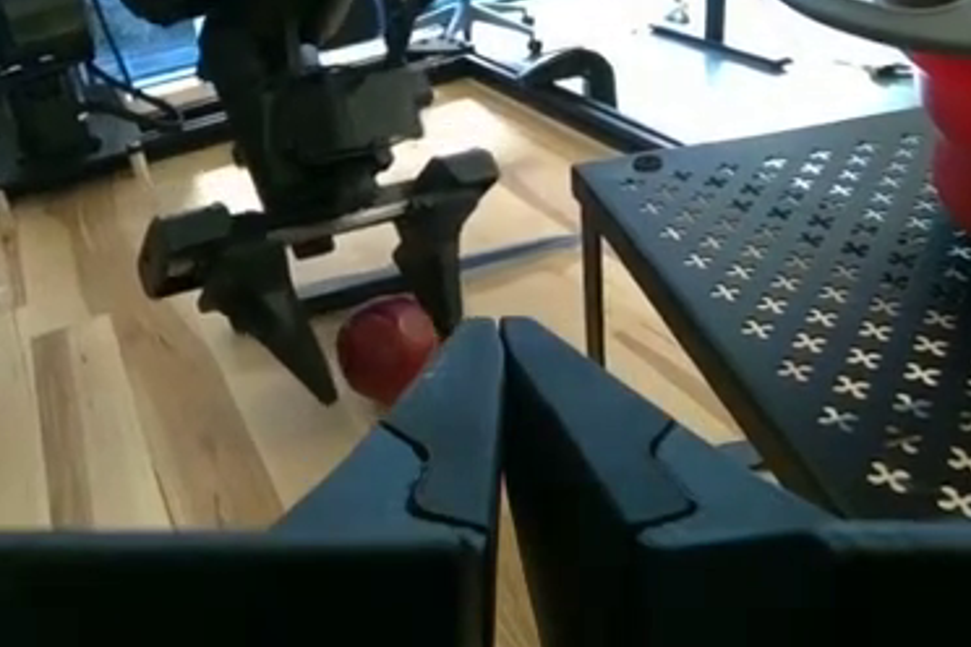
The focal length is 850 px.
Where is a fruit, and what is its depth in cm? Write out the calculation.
Pixel: (390, 345)
Endpoints: (347, 383), (422, 307)
Size in the image = sqrt((422 - 347)**2 + (383 - 307)**2) = 107 px
Actual size ~ 4.9 cm
Distance from the camera = focal length * actual size / size in the image = 850 * 4.9 / 107 = 38.9 cm
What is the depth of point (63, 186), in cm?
67.5
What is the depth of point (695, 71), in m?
3.354
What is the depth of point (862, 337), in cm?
18.4
